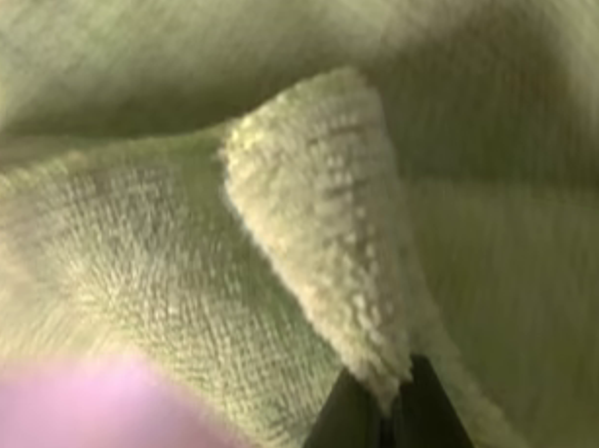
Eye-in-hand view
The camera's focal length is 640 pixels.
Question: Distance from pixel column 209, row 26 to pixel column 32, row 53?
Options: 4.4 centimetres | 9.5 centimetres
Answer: 4.4 centimetres

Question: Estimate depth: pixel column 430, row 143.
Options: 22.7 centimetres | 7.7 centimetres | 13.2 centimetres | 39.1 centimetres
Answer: 13.2 centimetres

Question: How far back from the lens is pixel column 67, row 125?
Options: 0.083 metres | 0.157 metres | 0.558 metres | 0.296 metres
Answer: 0.157 metres

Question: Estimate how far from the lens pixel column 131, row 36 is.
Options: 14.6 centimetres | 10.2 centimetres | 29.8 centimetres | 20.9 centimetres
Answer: 14.6 centimetres

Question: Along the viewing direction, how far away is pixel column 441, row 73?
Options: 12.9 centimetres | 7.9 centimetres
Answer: 12.9 centimetres

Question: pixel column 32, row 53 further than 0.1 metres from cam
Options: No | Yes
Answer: Yes

